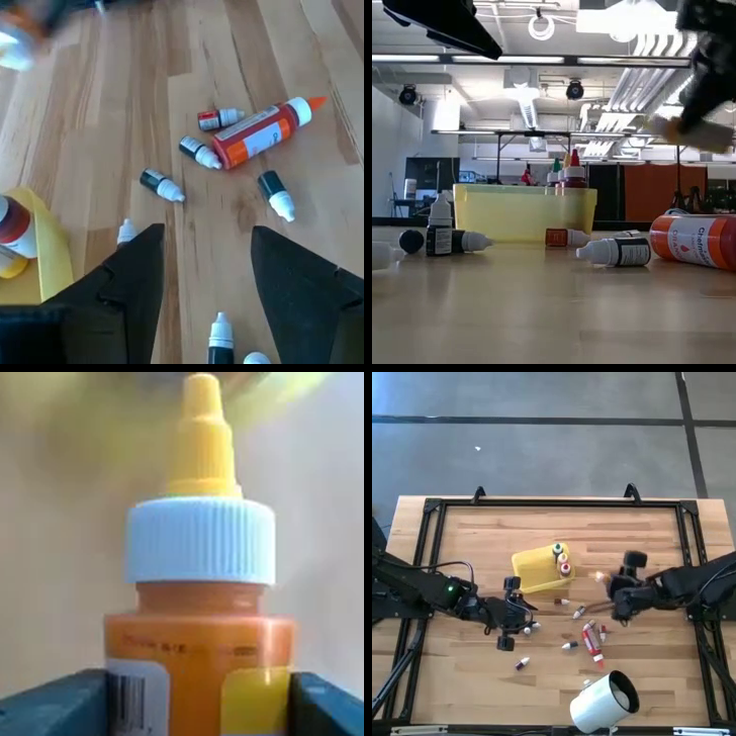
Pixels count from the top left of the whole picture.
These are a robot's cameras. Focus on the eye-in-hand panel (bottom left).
> For the log: distance between the orange bottle near (196, 659) and the spot at (2, 435), in inches?
~7.9 inches
> For the log: distance between the spot at (257, 539) and the spot at (223, 487), in inches?
~0.4 inches
> For the log: distance between the spot at (300, 718) and the spot at (248, 374), in inches?
~7.0 inches
> Need the closer of the spot at (115, 695) and the spot at (248, 374) to the camera.
The spot at (115, 695), it seems.
> State how much farther from the camera the spot at (2, 435) is than the spot at (300, 718). Give it in inches.
I'd say 6.6 inches.
> i need the depth for the orange bottle near (196, 659)
Give it in inches.
Maybe 3.6 inches.
> What's the depth of the spot at (257, 539) in this frame, in inches?
About 3.9 inches.
> Say the depth of the spot at (115, 735). Give it in inches.
Around 3.7 inches.
